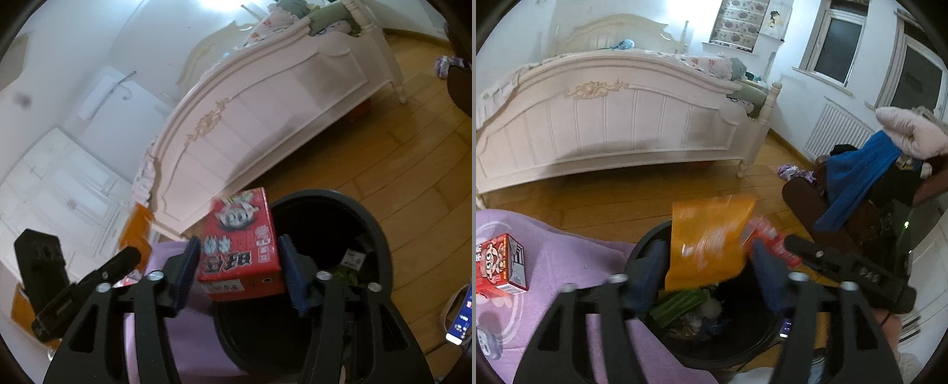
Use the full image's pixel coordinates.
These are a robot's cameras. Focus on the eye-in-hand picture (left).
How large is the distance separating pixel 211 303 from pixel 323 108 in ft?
2.82

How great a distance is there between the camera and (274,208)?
0.30m

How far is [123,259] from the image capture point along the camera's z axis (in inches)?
5.18

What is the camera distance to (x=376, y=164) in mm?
609

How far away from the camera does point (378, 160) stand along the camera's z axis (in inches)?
23.96

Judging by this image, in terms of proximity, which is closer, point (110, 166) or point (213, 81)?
point (213, 81)

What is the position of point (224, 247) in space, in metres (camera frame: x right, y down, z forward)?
(-0.008, 0.032, 0.115)

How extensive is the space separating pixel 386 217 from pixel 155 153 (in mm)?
1087

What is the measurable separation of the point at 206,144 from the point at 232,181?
0.27 meters

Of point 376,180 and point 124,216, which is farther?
point 124,216

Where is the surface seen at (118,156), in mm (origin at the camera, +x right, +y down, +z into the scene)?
(-1899, -657, 2437)

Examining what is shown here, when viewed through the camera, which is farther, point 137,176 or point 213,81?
point 137,176

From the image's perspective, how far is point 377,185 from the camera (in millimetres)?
570

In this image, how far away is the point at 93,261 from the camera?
161.8 cm

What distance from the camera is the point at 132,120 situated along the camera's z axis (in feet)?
8.05

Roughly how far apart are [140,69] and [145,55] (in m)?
0.28

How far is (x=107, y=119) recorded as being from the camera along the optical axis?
2234 mm

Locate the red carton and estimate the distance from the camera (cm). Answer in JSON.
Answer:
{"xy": [241, 245], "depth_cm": 11.4}
